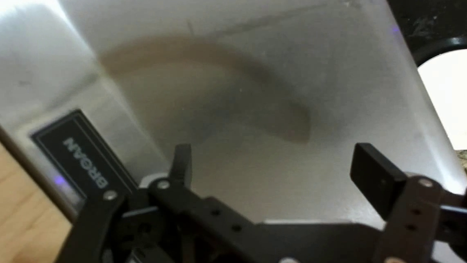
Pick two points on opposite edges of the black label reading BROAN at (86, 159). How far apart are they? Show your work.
True size ≈ 2.8 cm
Edges: (63, 177), (106, 144)
Size in pixels = √((106 - 63)² + (177 - 144)²) = 54 px
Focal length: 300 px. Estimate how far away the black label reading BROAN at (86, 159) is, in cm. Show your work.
Depth = focal length · true size / size in pixels = 300 · 2.8 / 54 = 15.6 cm
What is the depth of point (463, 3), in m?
0.765
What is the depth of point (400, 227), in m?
0.085
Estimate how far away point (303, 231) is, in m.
0.093
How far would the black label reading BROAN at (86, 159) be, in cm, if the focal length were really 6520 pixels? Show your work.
Depth = focal length · true size / size in pixels = 6520 · 2.8 / 54 = 338.1 cm
